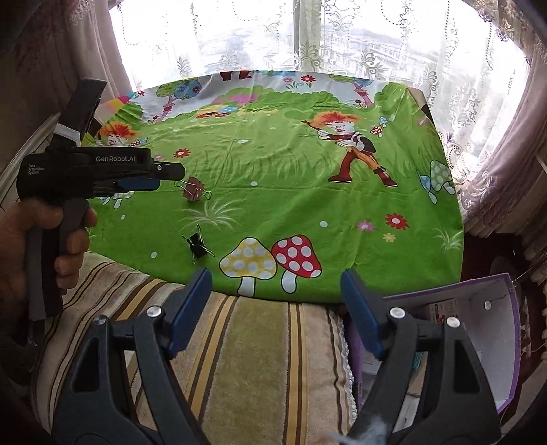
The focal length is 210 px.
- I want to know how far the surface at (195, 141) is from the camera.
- 16.1 in
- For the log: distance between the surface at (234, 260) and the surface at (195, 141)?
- 11.7 in
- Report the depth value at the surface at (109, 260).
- 8.4 in
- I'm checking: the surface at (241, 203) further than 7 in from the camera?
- Yes
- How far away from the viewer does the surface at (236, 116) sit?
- 18.4 in
